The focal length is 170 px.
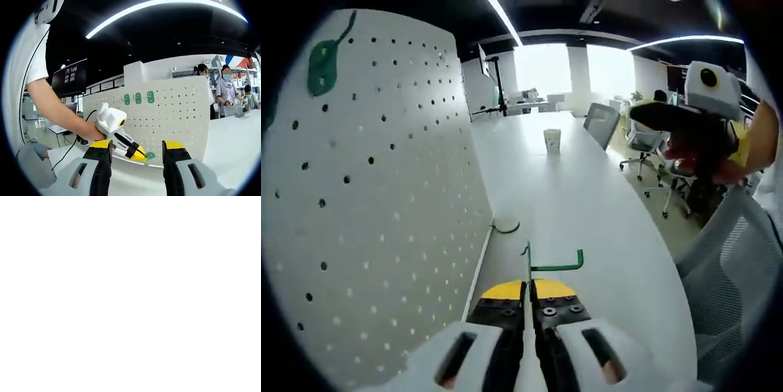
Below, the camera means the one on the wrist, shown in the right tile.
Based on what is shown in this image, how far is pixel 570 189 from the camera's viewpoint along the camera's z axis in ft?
1.419

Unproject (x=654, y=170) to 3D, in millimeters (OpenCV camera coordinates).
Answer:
(1761, -399, 1831)

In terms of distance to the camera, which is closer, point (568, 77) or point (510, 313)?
point (510, 313)

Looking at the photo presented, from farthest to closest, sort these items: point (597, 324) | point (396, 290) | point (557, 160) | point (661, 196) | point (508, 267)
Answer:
point (661, 196)
point (557, 160)
point (508, 267)
point (396, 290)
point (597, 324)

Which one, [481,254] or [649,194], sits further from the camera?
[649,194]

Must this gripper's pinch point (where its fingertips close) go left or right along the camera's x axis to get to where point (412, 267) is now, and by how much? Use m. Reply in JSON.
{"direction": "left", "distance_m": 0.099}

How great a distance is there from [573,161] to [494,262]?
434mm

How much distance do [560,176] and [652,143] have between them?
1732 millimetres

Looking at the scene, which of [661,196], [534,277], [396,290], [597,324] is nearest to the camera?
[597,324]

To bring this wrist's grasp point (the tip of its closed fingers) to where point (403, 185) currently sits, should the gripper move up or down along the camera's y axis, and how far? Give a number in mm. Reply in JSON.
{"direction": "up", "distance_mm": 63}

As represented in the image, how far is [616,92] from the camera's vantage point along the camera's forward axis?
4109mm

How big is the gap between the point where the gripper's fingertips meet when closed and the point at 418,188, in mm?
118

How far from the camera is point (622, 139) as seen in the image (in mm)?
2881

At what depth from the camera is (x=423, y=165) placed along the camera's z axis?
15.0cm

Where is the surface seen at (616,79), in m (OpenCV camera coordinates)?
(2.889, -3.788, 3.891)

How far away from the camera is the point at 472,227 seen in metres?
0.265

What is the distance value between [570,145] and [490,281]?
62.8 centimetres

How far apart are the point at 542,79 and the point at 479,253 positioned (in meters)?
5.365

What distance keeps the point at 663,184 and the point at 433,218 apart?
2.163 m

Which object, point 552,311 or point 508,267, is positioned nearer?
point 552,311

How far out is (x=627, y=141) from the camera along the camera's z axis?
1.664 metres

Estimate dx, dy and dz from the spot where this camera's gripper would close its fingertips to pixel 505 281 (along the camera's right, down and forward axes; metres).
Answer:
(-0.028, 0.079, 0.127)

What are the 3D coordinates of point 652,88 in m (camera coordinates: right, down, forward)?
(3.913, -3.410, 3.353)

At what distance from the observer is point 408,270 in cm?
11.8

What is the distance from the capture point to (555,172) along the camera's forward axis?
20.50 inches

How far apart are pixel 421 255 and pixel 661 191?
82.38 inches

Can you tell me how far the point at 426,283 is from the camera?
140 mm
